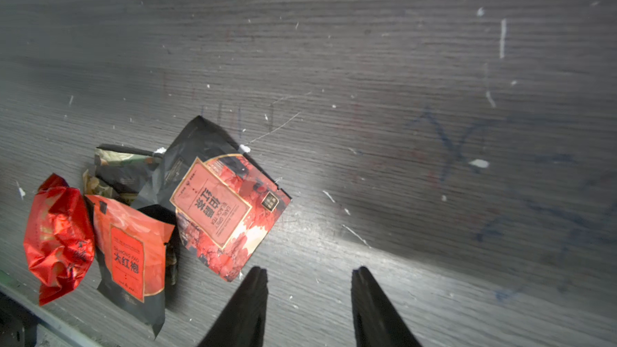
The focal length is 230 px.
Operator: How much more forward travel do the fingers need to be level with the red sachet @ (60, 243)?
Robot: About 5.5 centimetres
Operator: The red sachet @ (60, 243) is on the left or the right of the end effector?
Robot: Left
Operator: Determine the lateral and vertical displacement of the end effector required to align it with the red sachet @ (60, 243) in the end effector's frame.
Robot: 18.6 centimetres left, then 4.6 centimetres down
